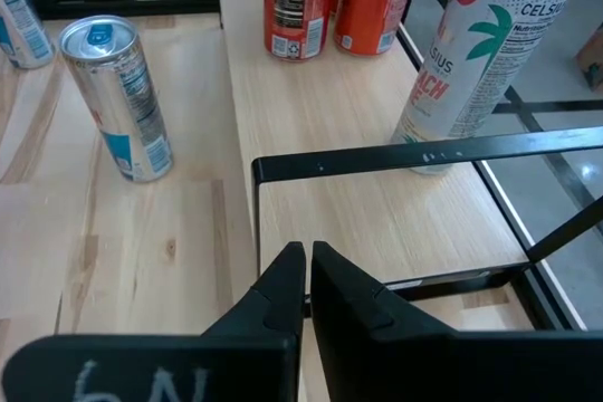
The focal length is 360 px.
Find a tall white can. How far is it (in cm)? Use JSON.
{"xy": [493, 29], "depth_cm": 19.5}
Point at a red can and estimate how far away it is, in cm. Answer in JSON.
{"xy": [296, 17], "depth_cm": 34.2}
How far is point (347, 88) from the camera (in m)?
0.359
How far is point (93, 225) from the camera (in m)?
0.313
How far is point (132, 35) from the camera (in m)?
0.250
